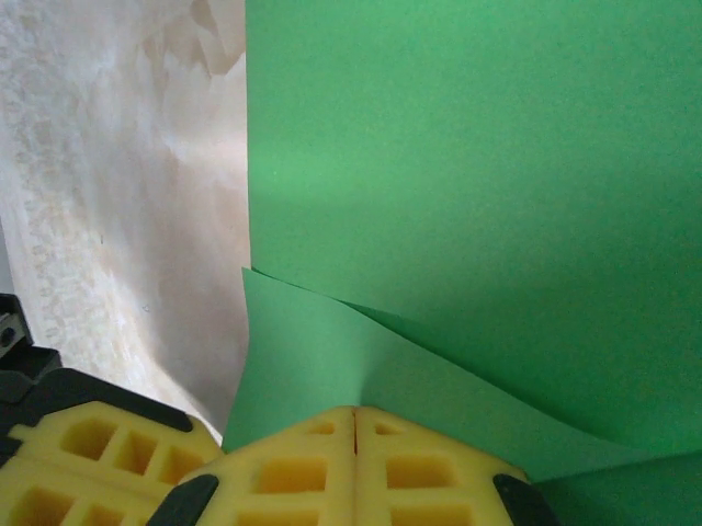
Operator: Depth reading at pixel (562, 495)? No need to be exact. Reply in plain English.
Robot: Its depth is about 6 centimetres.
Operator: What's the depth of pixel (77, 256) in this frame? No need to be exact. Reply in plain English.
Robot: It's 26 centimetres away.
Operator: How far is pixel (65, 45) from where the picture was taken? No need to be exact. Reply in plain English.
Robot: About 20 centimetres.
